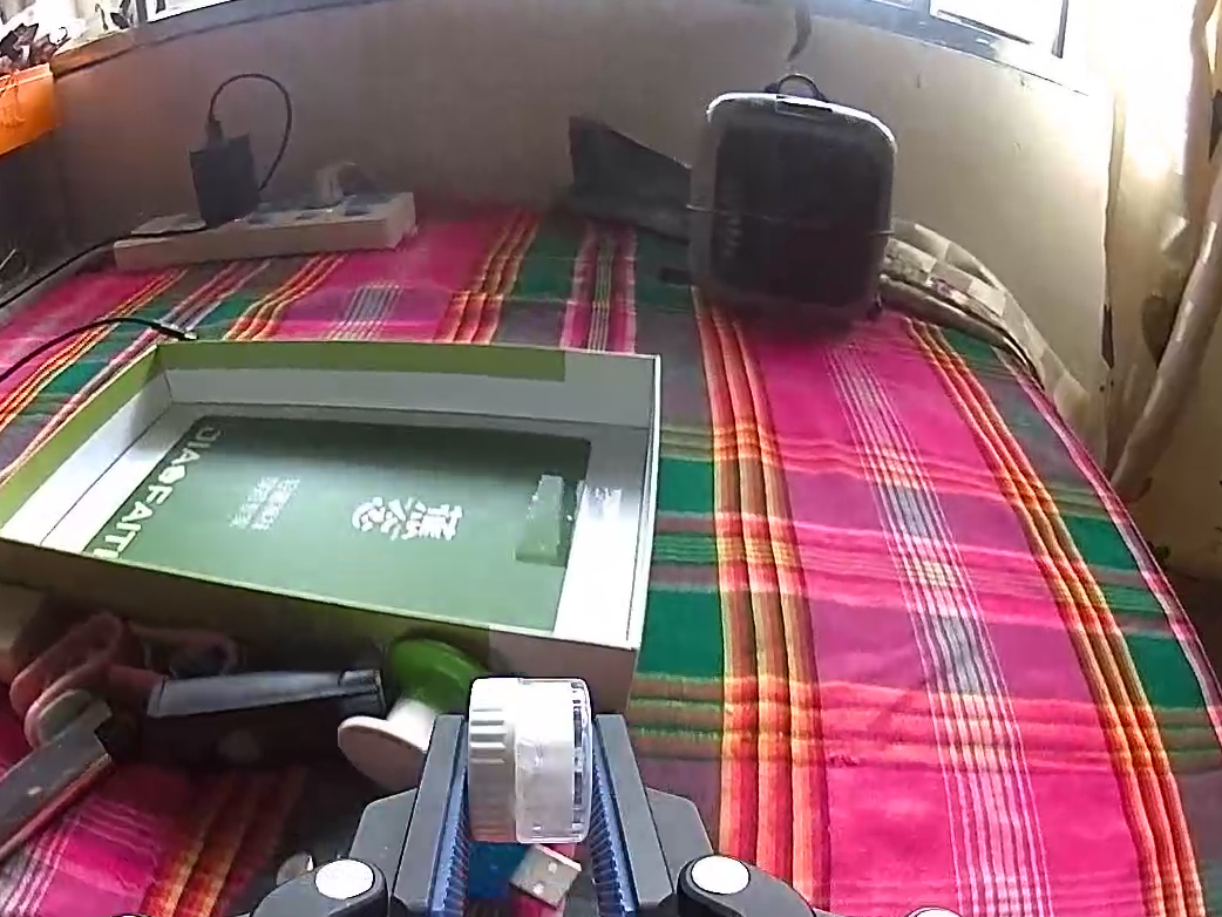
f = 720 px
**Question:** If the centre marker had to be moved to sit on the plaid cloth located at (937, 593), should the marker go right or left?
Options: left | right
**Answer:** right

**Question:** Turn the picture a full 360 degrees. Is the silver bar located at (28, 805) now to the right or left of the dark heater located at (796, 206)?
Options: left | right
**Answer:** left

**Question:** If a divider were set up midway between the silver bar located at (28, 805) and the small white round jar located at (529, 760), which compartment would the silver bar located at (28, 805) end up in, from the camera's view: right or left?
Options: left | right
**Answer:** left

